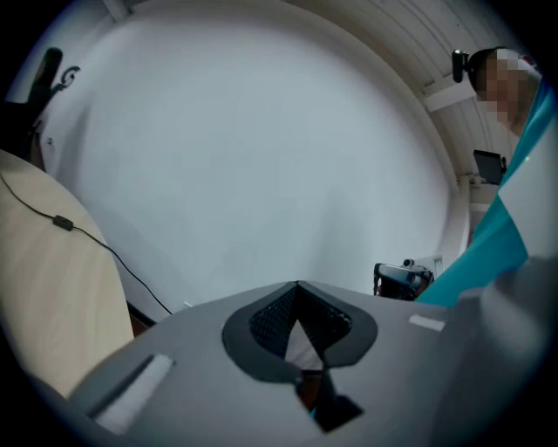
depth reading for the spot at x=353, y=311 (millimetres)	57
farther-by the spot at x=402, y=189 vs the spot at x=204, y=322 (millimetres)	389
